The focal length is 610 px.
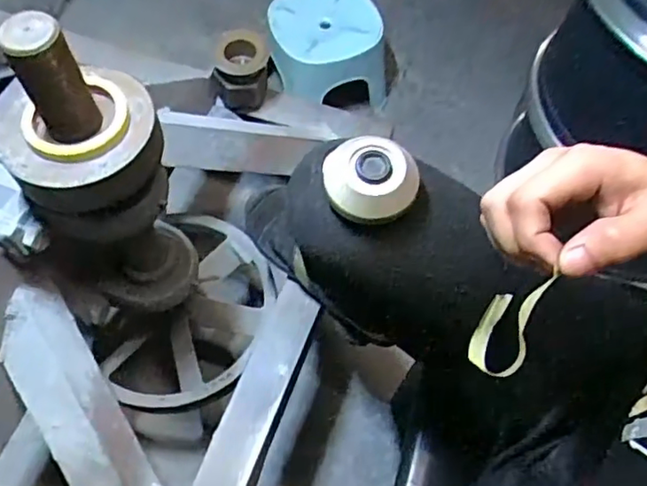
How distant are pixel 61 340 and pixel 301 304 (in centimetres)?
30.1

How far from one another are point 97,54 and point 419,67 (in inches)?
26.91

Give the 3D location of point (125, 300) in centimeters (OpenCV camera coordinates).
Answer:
(-25.5, 7.4, 78.8)

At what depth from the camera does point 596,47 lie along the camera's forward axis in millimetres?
988

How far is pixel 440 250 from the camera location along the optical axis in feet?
1.41

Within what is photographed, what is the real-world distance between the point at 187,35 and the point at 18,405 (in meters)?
0.93

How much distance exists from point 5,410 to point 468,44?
1.22 metres

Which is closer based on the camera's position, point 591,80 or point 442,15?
point 591,80

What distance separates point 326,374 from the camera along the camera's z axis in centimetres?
106.6

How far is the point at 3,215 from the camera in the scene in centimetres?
62.0

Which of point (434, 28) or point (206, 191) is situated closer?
point (206, 191)

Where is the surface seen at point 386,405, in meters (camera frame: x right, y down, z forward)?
(0.106, 0.272, 1.022)

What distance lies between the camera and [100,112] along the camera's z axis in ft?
1.92

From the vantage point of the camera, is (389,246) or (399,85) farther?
(399,85)

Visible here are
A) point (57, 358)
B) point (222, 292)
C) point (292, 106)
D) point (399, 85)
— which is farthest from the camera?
point (399, 85)

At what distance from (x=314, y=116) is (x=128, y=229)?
425 mm

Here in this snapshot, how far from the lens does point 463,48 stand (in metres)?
1.42

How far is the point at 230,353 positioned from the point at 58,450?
1.398 ft

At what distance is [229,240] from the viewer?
3.145 feet

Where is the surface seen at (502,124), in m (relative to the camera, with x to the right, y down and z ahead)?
(0.385, -0.255, 1.316)

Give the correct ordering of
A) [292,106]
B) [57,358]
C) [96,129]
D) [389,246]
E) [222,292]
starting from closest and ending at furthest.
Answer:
1. [389,246]
2. [96,129]
3. [57,358]
4. [292,106]
5. [222,292]

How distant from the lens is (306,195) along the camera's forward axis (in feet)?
1.45

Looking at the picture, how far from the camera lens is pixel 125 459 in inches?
27.03
